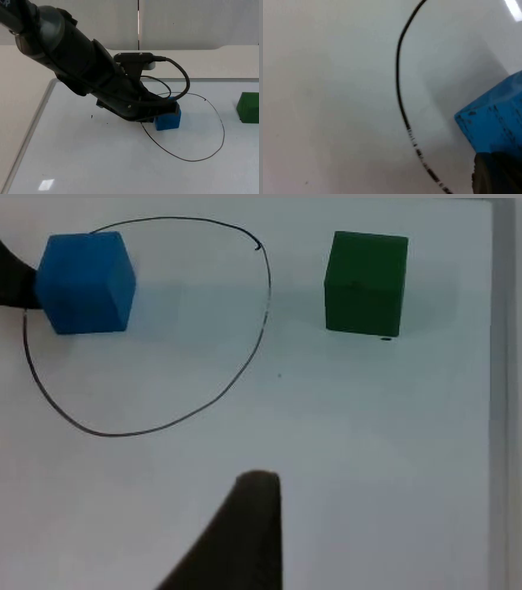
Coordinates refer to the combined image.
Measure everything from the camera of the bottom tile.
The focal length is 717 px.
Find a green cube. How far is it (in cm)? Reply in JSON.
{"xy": [368, 284], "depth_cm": 45.0}
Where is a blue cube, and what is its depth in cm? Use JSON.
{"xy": [85, 284], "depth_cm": 46.6}
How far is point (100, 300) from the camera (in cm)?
47.7
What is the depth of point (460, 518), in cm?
39.6
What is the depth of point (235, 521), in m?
0.098
